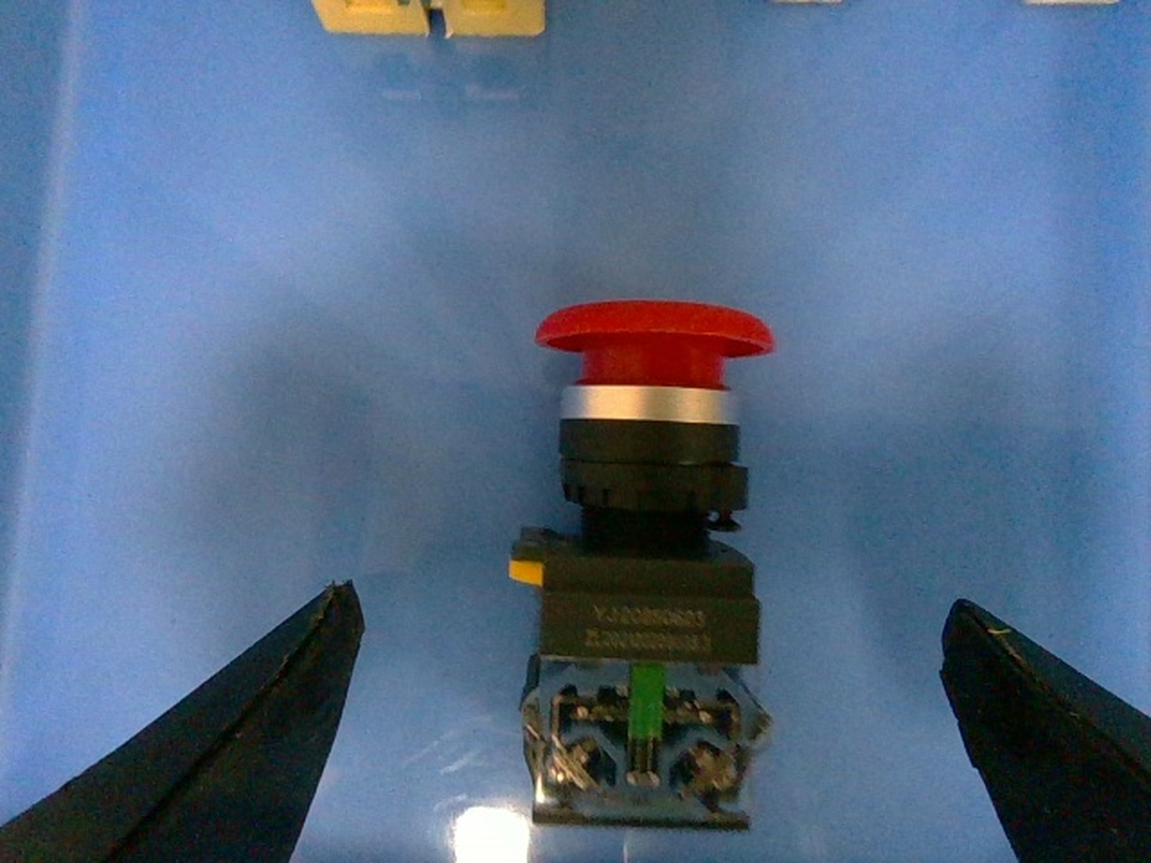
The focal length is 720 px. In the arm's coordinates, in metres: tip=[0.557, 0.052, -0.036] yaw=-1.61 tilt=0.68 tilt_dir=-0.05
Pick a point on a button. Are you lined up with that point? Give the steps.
Button: pixel (651, 572)
Where the gripper would land if lowered straight down: (635, 591)
Gap right in the picture: about 0.003 m
Gap up in the picture: about 0.002 m
Picture right, in the arm's axes = (cos(yaw), sin(yaw)) = (cos(-1.61), sin(-1.61)) = (-0.039, -0.999)
Picture up, in the arm's axes = (-sin(yaw), cos(yaw)) = (0.999, -0.039)
Move = gap right * picture right + gap up * picture up = 0.003 * (-0.039, -0.999) + 0.002 * (0.999, -0.039) = (0.002, -0.003) m
New position = tip + move = (0.557, 0.052) + (0.002, -0.003) = (0.559, 0.049) m
Length of the move = sqrt(0.002^2 + (-0.003)^2) = 0.004 m
Lined up (within 0.02 m)? 0.004 < 0.02, so yes
